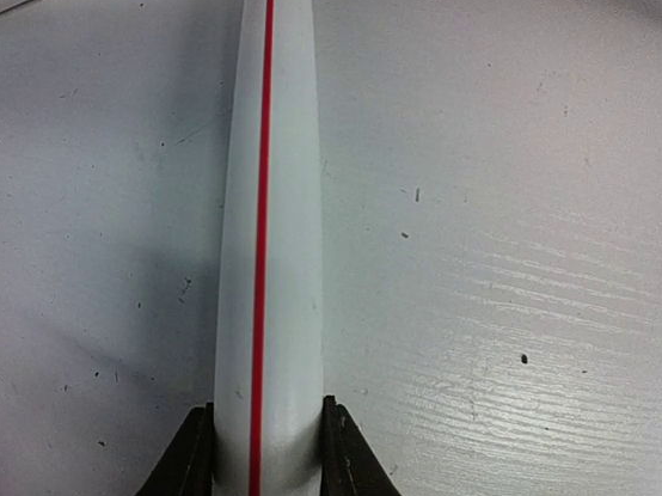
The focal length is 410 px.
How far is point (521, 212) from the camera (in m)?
0.105
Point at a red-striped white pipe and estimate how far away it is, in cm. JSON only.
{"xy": [270, 299], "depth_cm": 9.3}
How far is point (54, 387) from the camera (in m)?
0.112
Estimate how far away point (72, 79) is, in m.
0.167
